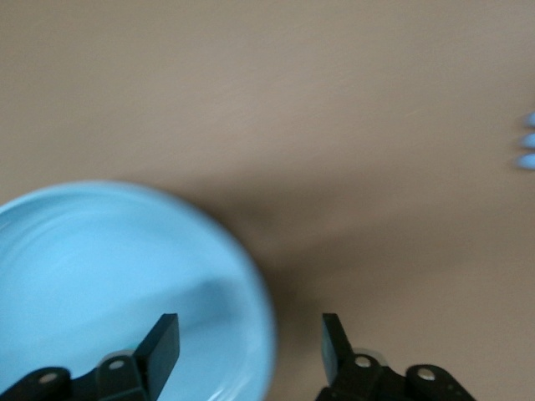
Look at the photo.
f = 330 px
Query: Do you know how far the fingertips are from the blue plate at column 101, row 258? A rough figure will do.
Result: It's 11 cm.
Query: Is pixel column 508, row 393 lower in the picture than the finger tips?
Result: Yes.
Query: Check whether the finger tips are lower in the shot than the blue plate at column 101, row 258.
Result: Yes.
